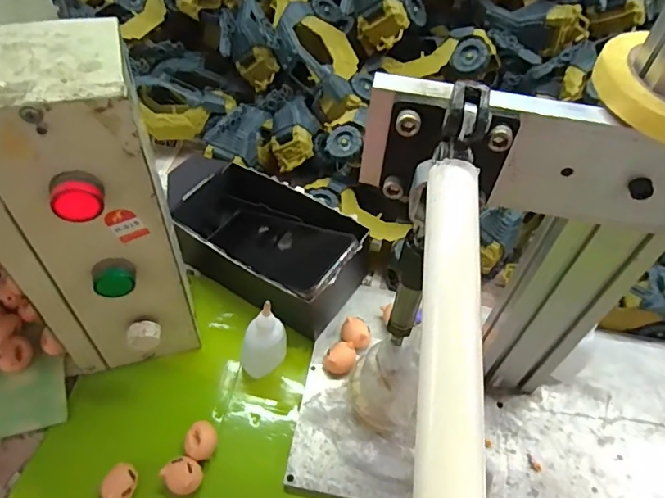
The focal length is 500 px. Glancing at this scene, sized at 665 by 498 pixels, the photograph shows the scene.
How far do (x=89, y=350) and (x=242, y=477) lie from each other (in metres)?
0.170

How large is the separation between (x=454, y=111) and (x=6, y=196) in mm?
253

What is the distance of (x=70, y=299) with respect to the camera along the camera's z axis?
1.202ft

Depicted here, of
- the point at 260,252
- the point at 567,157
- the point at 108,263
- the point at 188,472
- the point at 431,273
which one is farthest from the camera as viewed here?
the point at 260,252

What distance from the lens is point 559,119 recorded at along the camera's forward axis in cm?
22.5

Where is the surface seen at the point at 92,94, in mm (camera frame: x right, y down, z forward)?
(-124, -79, 255)

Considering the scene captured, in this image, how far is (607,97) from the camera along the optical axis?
225mm

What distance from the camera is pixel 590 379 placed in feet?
1.545

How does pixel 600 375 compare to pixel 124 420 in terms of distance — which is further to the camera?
pixel 600 375

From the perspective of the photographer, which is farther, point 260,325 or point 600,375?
point 600,375

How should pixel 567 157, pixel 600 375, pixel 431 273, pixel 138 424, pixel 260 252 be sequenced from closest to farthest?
pixel 431 273 < pixel 567 157 < pixel 138 424 < pixel 600 375 < pixel 260 252

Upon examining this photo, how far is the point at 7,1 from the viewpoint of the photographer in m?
0.349

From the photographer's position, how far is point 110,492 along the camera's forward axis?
374mm

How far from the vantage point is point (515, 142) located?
233mm

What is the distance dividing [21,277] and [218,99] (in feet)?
1.148

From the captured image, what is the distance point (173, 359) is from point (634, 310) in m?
0.448

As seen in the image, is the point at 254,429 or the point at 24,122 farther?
the point at 254,429

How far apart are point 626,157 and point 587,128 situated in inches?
1.03

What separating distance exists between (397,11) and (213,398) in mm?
443

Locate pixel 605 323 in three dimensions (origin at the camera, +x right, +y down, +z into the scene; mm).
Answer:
(282, 77, 511)

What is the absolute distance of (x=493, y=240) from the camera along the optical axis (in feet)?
1.659

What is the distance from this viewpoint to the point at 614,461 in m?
0.424

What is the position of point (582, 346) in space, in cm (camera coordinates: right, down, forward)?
(22.3, 8.6, 44.1)
